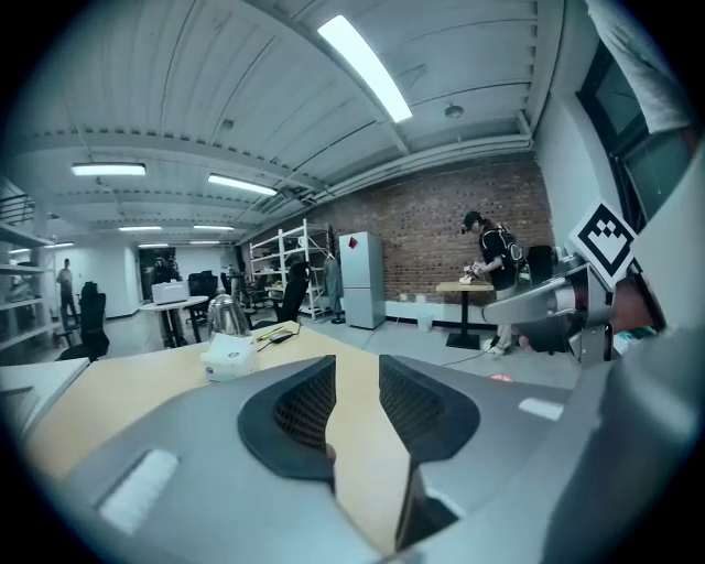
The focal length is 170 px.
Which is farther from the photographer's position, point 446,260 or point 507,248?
point 446,260

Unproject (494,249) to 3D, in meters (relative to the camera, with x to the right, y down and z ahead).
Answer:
(1.365, -0.268, 1.346)

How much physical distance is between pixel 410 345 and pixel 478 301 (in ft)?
3.924

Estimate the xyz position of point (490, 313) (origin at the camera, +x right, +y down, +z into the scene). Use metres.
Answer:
(0.164, 0.044, 0.166)

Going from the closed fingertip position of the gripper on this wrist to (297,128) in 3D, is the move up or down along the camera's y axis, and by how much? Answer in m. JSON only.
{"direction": "up", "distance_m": 1.971}

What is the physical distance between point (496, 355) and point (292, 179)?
12.847ft

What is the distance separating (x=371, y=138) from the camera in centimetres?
199.9

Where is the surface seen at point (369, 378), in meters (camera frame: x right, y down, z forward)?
(0.036, 0.253, 0.374)

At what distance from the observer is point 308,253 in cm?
382.9

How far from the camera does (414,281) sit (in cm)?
260.3

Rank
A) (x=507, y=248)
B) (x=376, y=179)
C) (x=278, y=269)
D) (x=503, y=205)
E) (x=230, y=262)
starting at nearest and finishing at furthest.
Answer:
1. (x=507, y=248)
2. (x=503, y=205)
3. (x=376, y=179)
4. (x=278, y=269)
5. (x=230, y=262)

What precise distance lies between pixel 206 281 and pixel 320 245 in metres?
2.605

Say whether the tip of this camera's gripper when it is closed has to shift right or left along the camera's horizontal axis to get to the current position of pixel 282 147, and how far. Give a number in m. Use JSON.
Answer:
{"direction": "left", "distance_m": 1.071}

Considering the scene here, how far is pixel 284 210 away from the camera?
158.59 inches

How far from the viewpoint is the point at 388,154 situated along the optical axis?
240.3 centimetres

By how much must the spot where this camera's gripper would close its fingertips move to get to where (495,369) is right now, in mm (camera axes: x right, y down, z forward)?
(1312, 824, 1060)

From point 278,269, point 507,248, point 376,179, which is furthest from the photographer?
point 278,269

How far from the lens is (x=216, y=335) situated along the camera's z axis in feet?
1.310

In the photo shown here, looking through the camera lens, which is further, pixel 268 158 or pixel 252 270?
pixel 252 270

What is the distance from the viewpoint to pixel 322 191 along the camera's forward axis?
3190mm

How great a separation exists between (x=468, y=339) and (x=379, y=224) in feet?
7.408

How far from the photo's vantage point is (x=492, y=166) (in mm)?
1708

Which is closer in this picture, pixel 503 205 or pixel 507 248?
pixel 507 248

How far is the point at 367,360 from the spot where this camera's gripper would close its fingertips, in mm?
397

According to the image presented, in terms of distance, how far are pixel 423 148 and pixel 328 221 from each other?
230.0 centimetres

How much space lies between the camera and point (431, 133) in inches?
71.23

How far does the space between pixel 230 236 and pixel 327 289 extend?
14.262 ft
